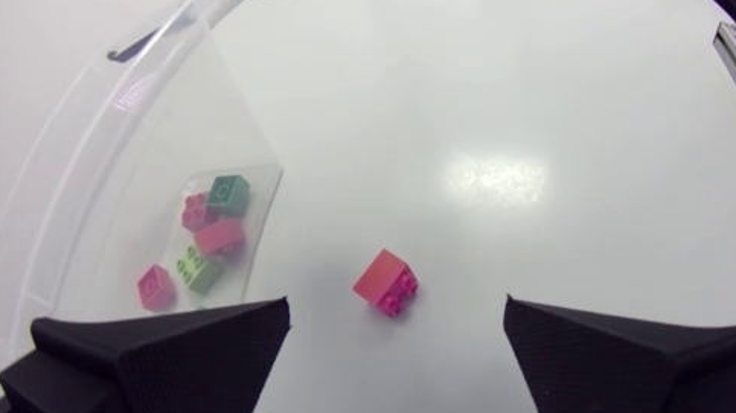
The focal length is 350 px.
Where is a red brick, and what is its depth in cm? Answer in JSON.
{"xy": [387, 284], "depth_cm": 19.9}
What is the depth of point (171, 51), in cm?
14.3
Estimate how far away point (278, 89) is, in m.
0.375
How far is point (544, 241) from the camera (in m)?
0.218
